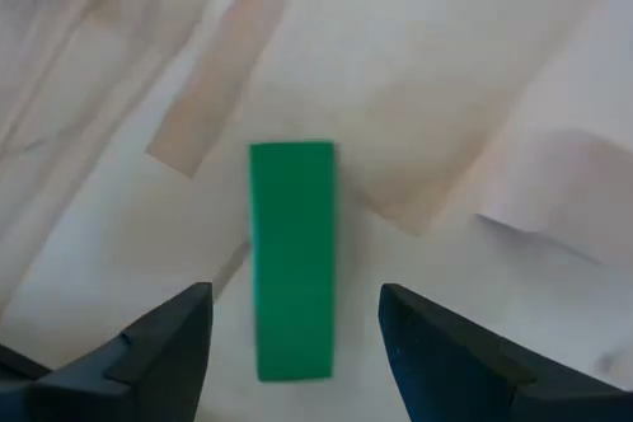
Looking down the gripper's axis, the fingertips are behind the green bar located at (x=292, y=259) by 0.014 m.
